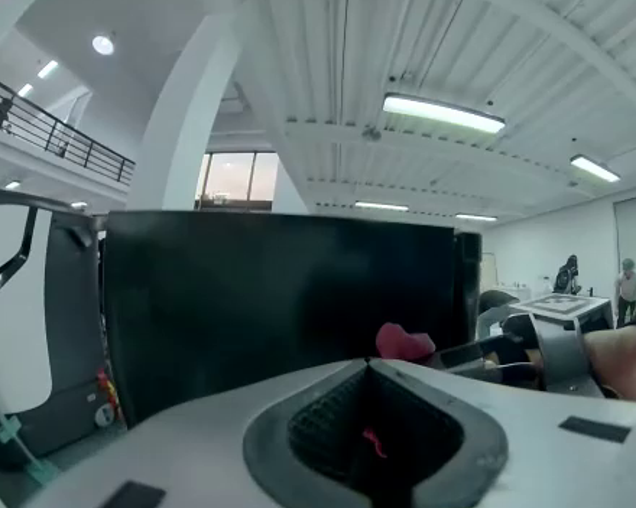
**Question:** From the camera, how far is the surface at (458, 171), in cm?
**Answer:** 316.2

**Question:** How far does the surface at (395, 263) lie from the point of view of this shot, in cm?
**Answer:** 18.7

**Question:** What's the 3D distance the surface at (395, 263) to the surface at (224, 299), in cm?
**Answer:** 15.9

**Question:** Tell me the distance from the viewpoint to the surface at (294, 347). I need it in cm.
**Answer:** 19.2

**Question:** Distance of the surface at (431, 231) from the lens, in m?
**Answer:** 0.185

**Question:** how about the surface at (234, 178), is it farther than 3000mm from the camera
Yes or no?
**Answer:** Yes.

